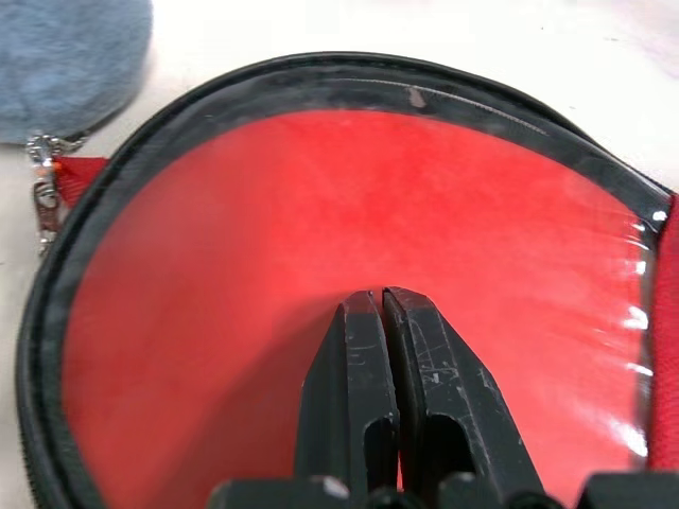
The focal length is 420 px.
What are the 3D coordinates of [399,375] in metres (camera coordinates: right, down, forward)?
(0.010, 0.020, 0.070)

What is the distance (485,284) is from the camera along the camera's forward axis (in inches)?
4.75

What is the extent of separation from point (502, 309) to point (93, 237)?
0.108 m

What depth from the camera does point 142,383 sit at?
0.090 meters

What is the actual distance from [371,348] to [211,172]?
0.073m

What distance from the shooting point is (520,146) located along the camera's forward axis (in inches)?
5.69

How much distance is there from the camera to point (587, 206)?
139 mm

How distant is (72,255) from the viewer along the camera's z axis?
9.4cm

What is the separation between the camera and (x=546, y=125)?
14.8 centimetres

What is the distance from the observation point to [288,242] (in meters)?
0.116

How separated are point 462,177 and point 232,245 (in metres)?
0.076

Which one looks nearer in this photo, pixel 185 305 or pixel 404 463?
pixel 404 463

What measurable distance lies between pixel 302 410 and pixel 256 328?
0.135 ft

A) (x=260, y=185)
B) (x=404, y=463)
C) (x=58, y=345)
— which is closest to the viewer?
(x=404, y=463)

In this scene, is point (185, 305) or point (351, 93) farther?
point (351, 93)

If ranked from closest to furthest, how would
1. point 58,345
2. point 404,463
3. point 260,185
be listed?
point 404,463, point 58,345, point 260,185

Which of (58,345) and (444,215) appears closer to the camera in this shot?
(58,345)

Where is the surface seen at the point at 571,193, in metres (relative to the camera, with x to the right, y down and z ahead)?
(0.079, -0.022, 0.140)

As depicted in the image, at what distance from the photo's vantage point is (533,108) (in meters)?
0.154

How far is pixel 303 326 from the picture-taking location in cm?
10.6

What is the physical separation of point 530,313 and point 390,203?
0.168 ft

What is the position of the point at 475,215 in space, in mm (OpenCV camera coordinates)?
(43, -13, 131)

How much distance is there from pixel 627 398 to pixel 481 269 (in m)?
0.050
